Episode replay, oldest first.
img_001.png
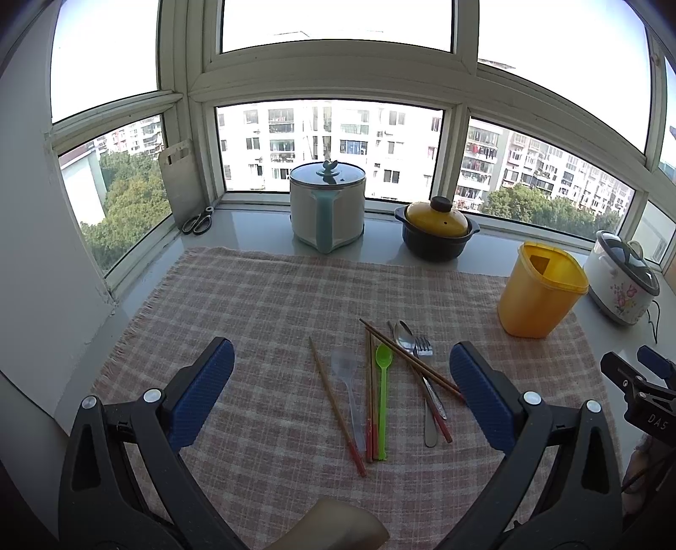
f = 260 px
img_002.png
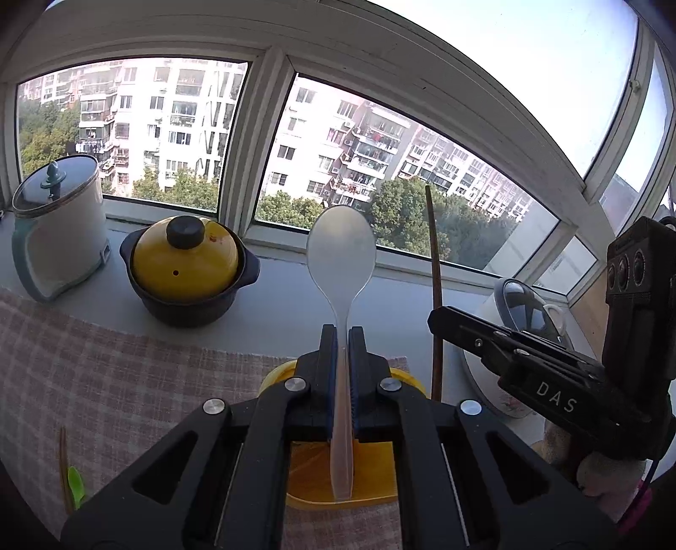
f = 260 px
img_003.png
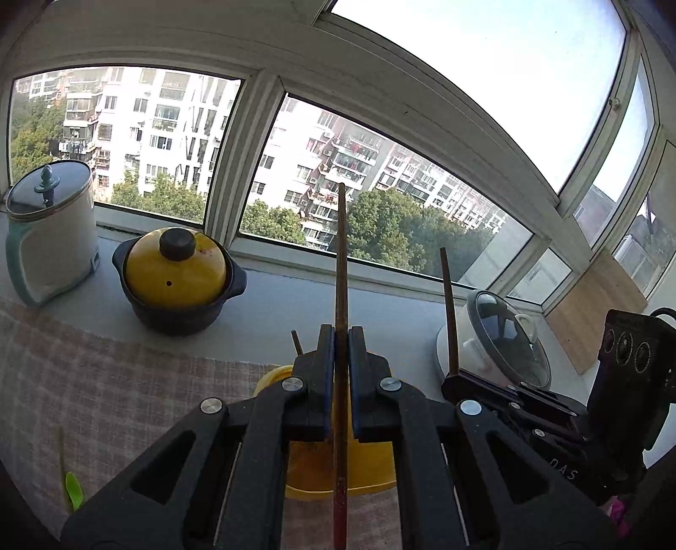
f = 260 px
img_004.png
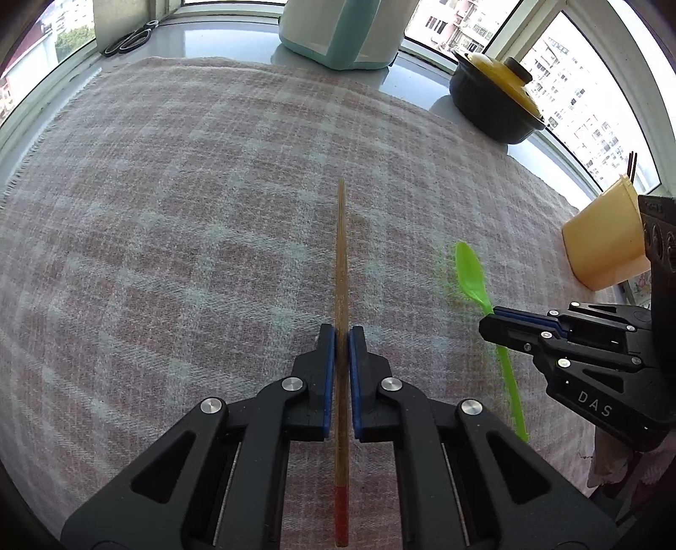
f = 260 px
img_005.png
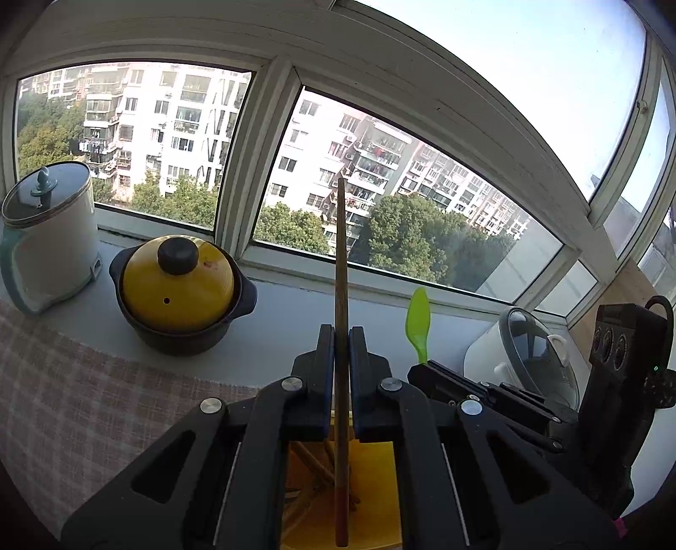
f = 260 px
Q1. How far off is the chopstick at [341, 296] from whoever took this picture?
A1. roughly 13.4 cm

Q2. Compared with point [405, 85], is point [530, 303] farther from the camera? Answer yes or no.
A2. yes

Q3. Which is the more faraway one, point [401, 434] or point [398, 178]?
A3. point [398, 178]

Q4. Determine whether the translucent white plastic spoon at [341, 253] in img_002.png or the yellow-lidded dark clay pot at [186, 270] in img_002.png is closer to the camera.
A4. the translucent white plastic spoon

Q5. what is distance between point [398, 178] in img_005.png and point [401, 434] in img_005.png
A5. roughly 41.7 cm

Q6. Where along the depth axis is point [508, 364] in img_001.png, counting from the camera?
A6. roughly 34.0 cm

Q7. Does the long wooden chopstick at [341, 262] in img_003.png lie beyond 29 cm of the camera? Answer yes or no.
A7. no

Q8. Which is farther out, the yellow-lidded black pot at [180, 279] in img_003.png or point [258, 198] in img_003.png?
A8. point [258, 198] in img_003.png

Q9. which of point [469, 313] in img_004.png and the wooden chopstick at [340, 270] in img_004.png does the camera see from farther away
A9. point [469, 313] in img_004.png

